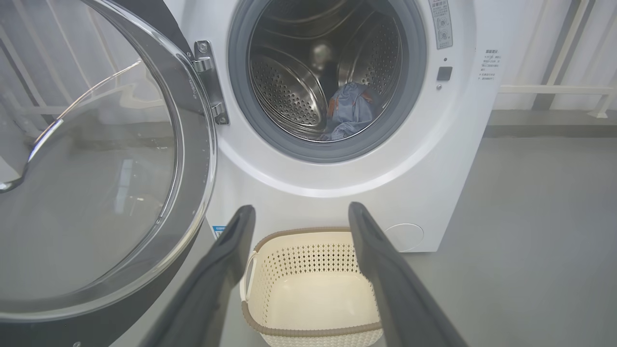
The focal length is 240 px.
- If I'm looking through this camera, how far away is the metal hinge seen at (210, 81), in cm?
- 37.9 centimetres.
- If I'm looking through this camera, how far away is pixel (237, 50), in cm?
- 36.1 centimetres.
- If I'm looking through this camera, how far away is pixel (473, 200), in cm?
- 78.2 centimetres.
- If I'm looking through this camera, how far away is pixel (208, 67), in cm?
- 36.4 centimetres.
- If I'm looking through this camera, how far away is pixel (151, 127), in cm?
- 26.8 centimetres.
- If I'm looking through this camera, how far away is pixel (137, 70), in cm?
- 23.7 centimetres.
